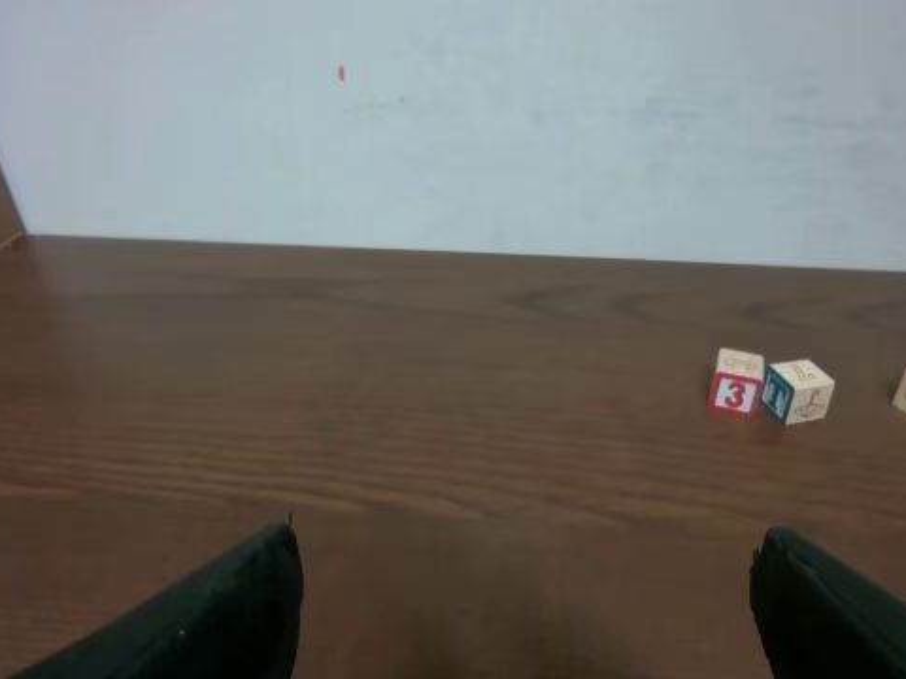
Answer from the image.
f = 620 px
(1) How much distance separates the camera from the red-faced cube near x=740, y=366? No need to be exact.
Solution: 40 centimeters.
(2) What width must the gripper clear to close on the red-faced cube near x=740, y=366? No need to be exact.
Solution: I'd put it at 3 centimeters.
